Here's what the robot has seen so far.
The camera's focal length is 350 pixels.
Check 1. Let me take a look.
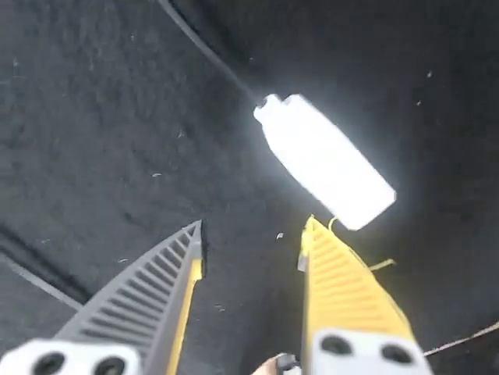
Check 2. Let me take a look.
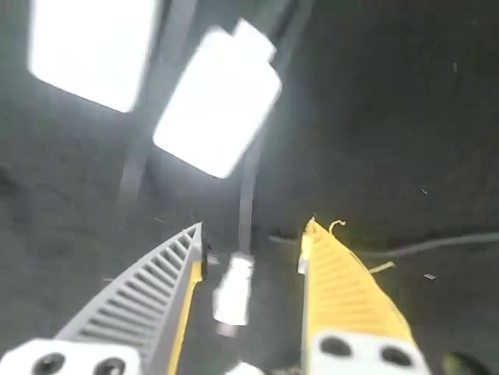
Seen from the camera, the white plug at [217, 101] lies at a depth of 13.2 cm.
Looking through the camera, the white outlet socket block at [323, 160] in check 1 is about 15.0 cm away.
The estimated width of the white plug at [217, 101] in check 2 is 3.5 cm.
